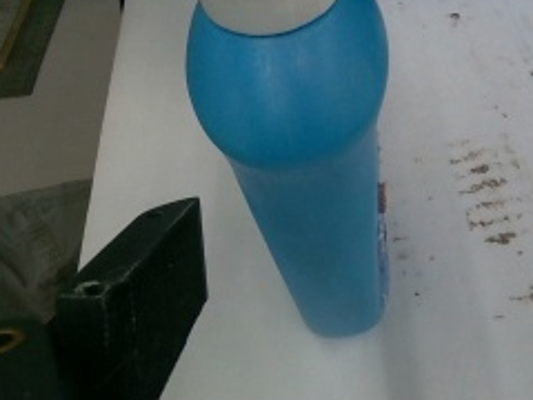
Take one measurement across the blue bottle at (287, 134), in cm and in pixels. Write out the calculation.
True size ≈ 4.1 cm
Edge pixels: (207, 137), (375, 131)
Size in pixels = sqrt((375 - 207)^2 + (137 - 131)^2) = 168 px
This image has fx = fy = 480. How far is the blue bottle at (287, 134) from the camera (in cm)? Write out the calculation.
Distance = focal length * true size / size in pixels = 480 * 4.1 / 168 = 11.7 cm
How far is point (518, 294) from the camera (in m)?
0.244
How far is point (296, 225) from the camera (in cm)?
14.2
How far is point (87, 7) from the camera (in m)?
1.469
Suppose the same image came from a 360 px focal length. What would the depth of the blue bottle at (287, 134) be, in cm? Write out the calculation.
Distance = focal length * true size / size in pixels = 360 * 4.1 / 168 = 8.8 cm
